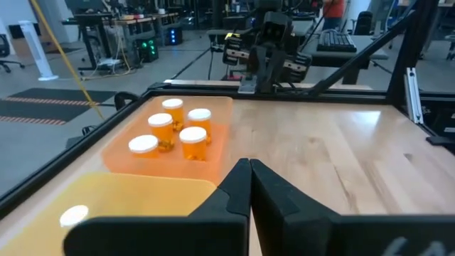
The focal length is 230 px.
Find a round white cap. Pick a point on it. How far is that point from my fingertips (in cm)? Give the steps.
Where the fingertips would meet: at (250, 170), depth ~ 11.0 cm
Round white cap: at (193, 134), depth ~ 38.7 cm
Forward = object depth - fingertip depth = 38.7 - 11.0 = 27.7 cm
Right of the fingertips ~ -7.0 cm
Down from the fingertips ~ -1.1 cm
Distance = sqrt(forward**2 + right**2 + down**2) = sqrt(27.7**2 + (-7.0)**2 + (-1.1)**2) = 28.6 cm
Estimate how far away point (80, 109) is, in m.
2.677
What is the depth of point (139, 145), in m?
0.359
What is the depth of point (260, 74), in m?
0.436
